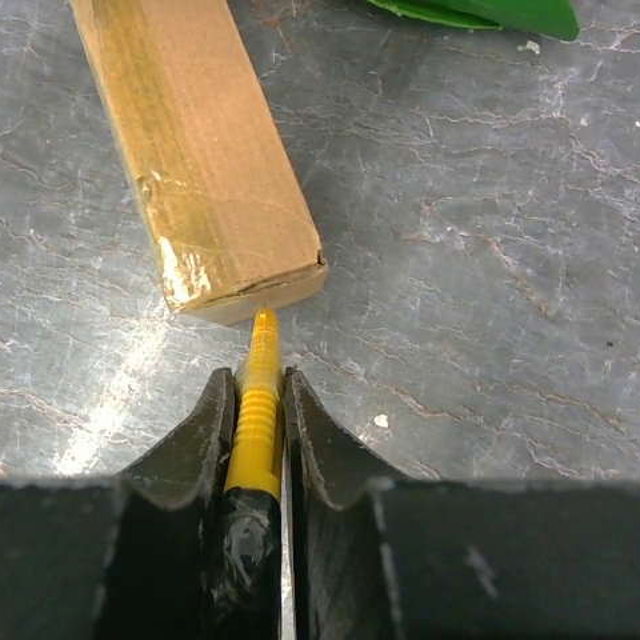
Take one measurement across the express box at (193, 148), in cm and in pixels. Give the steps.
Physical size ≈ 5.3 cm
Opposite edges: (126, 170), (274, 122)
Size in the image = √((274 − 126)² + (170 − 122)²) = 156 px
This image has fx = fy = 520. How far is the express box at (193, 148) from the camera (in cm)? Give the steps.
Distance from the camera = focal length × physical size / size in the image = 520 × 5.3 / 156 = 17.7 cm
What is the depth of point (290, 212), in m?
0.173
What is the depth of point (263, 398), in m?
0.120
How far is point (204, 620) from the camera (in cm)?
7.3
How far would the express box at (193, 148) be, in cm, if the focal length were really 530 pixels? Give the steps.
Distance from the camera = focal length × physical size / size in the image = 530 × 5.3 / 156 = 18.0 cm
